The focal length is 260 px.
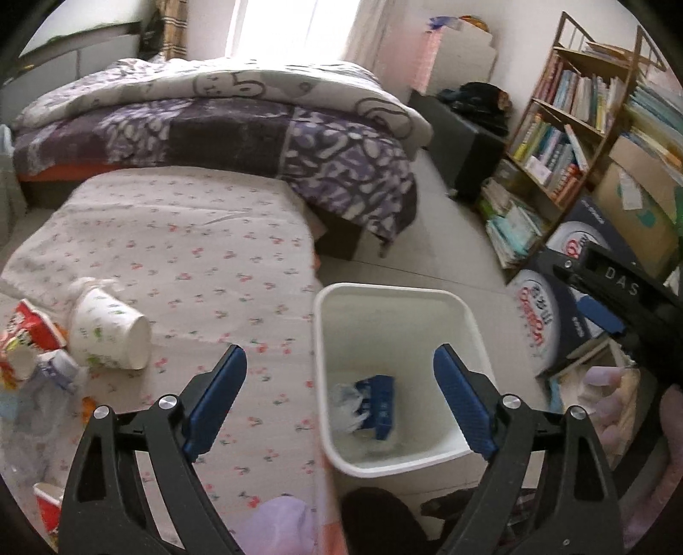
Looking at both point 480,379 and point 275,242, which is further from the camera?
point 275,242

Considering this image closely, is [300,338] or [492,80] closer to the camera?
[300,338]

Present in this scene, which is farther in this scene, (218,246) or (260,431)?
(218,246)

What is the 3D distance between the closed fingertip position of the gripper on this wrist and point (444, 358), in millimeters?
53

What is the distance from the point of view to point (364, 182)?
0.480m

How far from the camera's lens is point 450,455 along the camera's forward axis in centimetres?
20.7

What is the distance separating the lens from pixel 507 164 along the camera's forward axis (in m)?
0.887

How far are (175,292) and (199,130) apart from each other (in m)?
0.366

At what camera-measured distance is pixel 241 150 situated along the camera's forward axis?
1.454 feet

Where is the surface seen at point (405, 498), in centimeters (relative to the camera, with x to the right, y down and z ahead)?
(12.2, 41.8, 36.5)

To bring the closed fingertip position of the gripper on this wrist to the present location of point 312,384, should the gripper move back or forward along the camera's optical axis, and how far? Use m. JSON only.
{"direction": "forward", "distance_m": 0.099}

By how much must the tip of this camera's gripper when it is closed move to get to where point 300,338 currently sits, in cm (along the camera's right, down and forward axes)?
(-4.1, 2.4, 12.7)

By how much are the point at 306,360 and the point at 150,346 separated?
0.164m

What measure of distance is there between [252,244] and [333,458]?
264 mm

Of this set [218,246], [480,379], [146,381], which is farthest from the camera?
[218,246]

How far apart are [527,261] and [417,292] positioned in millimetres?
670

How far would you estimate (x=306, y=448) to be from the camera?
0.190 metres

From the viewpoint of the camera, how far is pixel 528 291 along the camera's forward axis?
2.359ft

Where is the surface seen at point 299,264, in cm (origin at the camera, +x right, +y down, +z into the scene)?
(-5.2, -1.9, 32.1)

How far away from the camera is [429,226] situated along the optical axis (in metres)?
0.962

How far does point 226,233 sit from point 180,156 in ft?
0.975

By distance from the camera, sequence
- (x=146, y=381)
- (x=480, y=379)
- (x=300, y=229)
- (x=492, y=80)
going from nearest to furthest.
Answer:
(x=480, y=379) < (x=146, y=381) < (x=300, y=229) < (x=492, y=80)

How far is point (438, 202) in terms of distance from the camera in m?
1.127

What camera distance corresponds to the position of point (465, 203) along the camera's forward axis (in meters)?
1.199

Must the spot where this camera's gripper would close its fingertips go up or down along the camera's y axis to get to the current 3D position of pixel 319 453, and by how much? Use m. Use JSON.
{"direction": "down", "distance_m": 0.115}

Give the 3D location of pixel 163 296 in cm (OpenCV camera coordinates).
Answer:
(-20.2, 1.9, 24.9)

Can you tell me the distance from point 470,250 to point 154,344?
1011 millimetres
